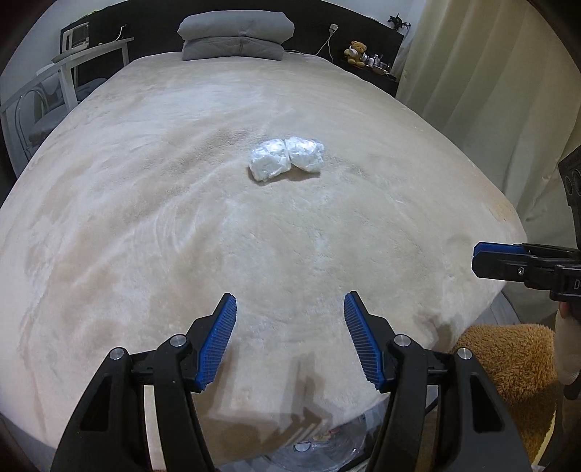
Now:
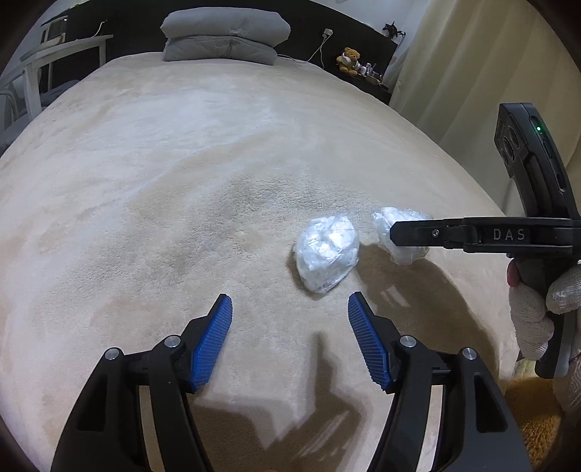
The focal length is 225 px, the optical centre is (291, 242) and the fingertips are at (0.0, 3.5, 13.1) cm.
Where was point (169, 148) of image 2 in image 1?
[187, 119]
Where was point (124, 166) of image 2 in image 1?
[158, 127]
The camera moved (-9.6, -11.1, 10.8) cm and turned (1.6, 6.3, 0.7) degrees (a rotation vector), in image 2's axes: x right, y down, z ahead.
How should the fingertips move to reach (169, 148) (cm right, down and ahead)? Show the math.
In image 1: (187, 119)
Lens distortion: too large to triangulate
Depth by eye: about 21.8 cm
Right of the camera: about -14.3 cm
Down from the camera: about -11.0 cm
Offset = (right, down, depth) - fingertips = (-14.3, -11.0, 21.8) - (0.0, 3.5, 13.1) = (-14.3, -14.5, 8.7) cm
Between the fingers? no
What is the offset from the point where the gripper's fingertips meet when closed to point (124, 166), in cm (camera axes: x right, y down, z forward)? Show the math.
In image 1: (158, 127)
Lens distortion: too large to triangulate
Depth by eye: about 18.3 cm
Right of the camera: about -18.1 cm
Down from the camera: about -8.3 cm
Offset = (right, down, depth) - fingertips = (-18.1, -8.3, 18.3) - (0.0, 3.5, 13.1) = (-18.1, -11.8, 5.2) cm
Between the fingers? no
